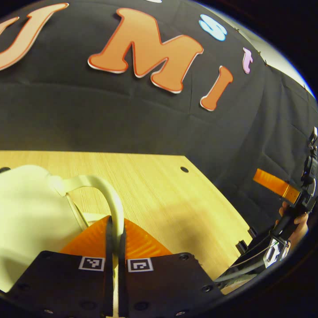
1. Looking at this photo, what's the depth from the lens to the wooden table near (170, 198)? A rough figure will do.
53cm.
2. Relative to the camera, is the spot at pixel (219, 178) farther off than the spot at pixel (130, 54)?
Yep.
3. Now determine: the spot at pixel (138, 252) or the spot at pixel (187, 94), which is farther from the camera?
The spot at pixel (187, 94).
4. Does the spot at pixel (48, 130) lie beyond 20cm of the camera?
Yep.
